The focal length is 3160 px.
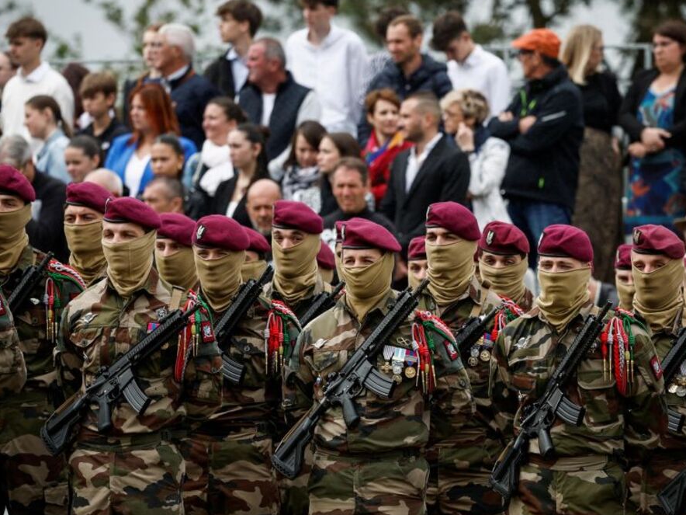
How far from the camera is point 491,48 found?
3073cm

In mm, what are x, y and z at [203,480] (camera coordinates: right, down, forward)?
(-810, 1296, 18394)

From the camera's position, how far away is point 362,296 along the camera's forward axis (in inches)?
678

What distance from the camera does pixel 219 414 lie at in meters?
18.4

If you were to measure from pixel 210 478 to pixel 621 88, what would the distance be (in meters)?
13.1

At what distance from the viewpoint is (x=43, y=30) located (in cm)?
2993

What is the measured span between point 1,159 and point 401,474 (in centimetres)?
800

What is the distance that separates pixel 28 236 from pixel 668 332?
456cm

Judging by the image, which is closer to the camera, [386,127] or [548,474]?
[548,474]

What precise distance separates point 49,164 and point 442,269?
913 centimetres

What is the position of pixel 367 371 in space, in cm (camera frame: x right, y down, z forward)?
(13, 60, 1673)

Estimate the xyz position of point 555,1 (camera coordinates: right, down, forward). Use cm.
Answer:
(269, -324, 4005)

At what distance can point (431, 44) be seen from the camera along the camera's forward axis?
2830 centimetres

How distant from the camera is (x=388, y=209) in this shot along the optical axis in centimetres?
2556

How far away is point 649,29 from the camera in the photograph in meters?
37.9

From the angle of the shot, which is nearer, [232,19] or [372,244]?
[372,244]

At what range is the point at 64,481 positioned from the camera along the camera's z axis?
18856mm

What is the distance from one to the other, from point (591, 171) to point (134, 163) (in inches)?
171

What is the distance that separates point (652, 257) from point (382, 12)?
1128 cm

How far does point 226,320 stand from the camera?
18.4 m

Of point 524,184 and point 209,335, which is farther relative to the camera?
point 524,184
